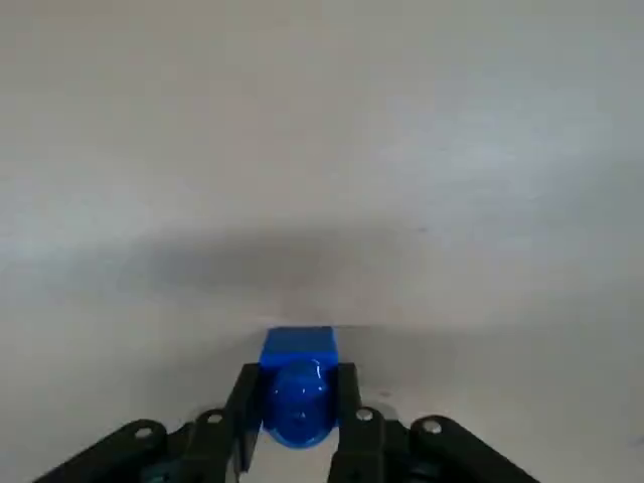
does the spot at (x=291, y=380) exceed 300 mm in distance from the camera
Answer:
No
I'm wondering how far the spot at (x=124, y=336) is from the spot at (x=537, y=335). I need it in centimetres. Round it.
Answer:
20 cm
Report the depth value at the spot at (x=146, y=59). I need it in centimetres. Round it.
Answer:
19 cm
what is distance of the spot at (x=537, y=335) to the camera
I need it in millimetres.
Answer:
182 mm
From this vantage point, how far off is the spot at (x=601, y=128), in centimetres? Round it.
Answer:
17 cm
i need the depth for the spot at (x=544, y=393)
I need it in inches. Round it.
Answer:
7 in
